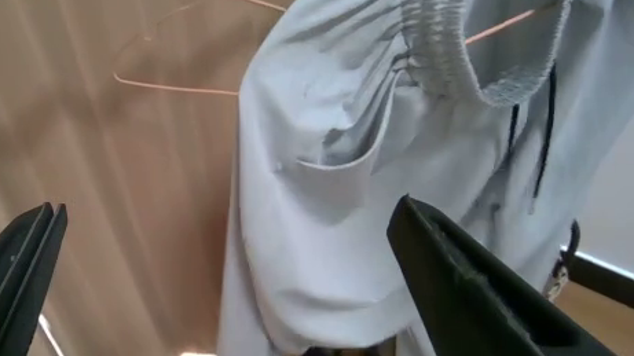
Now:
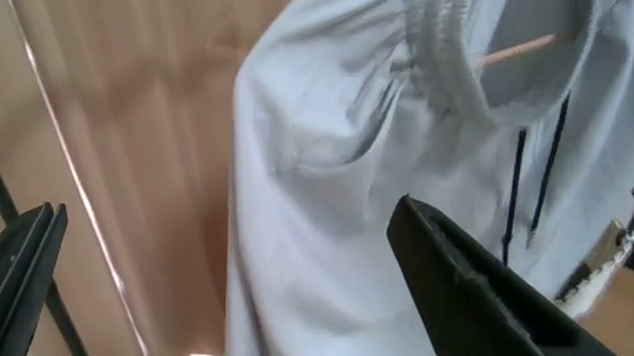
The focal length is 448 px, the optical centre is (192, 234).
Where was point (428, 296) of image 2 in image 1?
on the gripper
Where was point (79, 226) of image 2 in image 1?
out of view
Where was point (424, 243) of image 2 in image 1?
on the gripper
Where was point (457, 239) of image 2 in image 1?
on the gripper
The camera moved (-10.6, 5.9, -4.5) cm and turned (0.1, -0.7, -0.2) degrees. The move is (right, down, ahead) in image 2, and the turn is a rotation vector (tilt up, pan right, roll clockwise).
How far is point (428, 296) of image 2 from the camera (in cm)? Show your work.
In image 1: it moves with the camera, so can't triangulate
Depth by eye ≈ 13.8 cm
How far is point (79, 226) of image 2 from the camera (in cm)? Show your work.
In image 1: out of view, so can't triangulate
Depth by eye ≈ 66.8 cm
